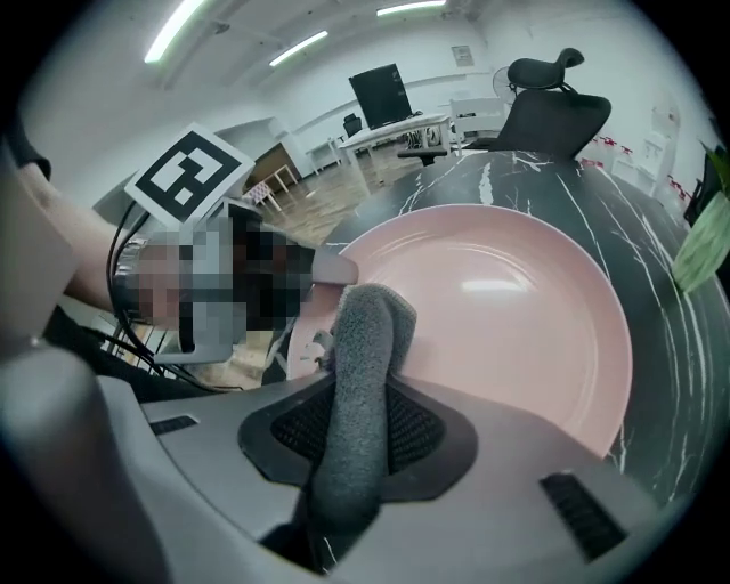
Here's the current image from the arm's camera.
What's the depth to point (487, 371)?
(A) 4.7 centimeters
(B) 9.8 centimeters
B
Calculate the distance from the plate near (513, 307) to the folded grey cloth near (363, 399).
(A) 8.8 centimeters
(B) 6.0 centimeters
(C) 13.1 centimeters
C
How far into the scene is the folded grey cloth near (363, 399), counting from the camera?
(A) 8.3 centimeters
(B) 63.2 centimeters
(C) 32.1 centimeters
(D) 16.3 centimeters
A
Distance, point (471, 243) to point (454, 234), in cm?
2.0 centimeters.
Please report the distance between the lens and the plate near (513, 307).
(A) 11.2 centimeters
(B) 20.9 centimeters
A
